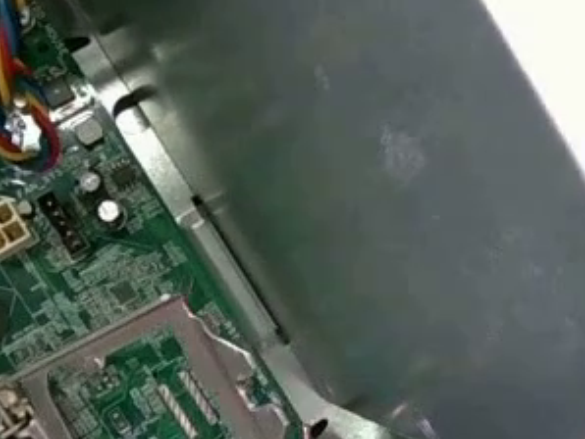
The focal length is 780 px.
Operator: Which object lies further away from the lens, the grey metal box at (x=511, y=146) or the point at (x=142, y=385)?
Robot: the point at (x=142, y=385)
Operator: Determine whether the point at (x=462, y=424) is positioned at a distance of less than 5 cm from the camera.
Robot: no
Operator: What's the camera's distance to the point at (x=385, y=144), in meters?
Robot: ~0.08 m
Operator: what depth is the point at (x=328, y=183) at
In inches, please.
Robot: ~4 in
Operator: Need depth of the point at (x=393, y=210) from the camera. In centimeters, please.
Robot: ~9 cm
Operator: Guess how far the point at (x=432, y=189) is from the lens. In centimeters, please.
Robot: ~8 cm
